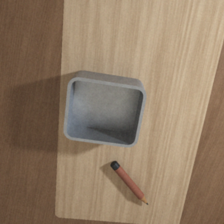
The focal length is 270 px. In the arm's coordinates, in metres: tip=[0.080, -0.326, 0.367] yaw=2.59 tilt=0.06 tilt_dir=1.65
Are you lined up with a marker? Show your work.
Marker: pixel (128, 181)
Going straight down, the gripper lands at: (119, 63)
Gap right in the image ≈ 0.014 m
Gap up in the image ≈ -0.205 m
Image right, in the arm's axes = (cos(yaw), sin(yaw)) = (cos(2.59), sin(2.59)) = (-0.852, 0.524)
Image up, in the arm's axes = (-sin(yaw), cos(yaw)) = (-0.524, -0.852)
Move = gap right * image right + gap up * image up = 0.014 * (-0.852, 0.524) + (-0.205) * (-0.524, -0.852) = (0.095, 0.182) m
New position = tip + move = (0.080, -0.326) + (0.095, 0.182) = (0.175, -0.144) m
Length of the move = sqrt(0.095^2 + 0.182^2) = 0.205 m
Lined up (within 0.02 m)? 0.205 >= 0.02, so no
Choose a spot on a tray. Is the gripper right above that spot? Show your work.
Tray: pixel (104, 109)
Going straight down, the gripper lands at: (119, 63)
Gap right in the image ≈ -0.027 m
Gap up in the image ≈ -0.073 m
Image right, in the arm's axes = (cos(yaw), sin(yaw)) = (cos(2.59), sin(2.59)) = (-0.852, 0.524)
Image up, in the arm's axes = (-sin(yaw), cos(yaw)) = (-0.524, -0.852)
Move = gap right * image right + gap up * image up = -0.027 * (-0.852, 0.524) + (-0.073) * (-0.524, -0.852) = (0.061, 0.048) m
New position = tip + move = (0.080, -0.326) + (0.061, 0.048) = (0.141, -0.278) m
Length of the move = sqrt(0.061^2 + 0.048^2) = 0.078 m
Lined up (within 0.02 m)? 0.078 >= 0.02, so no
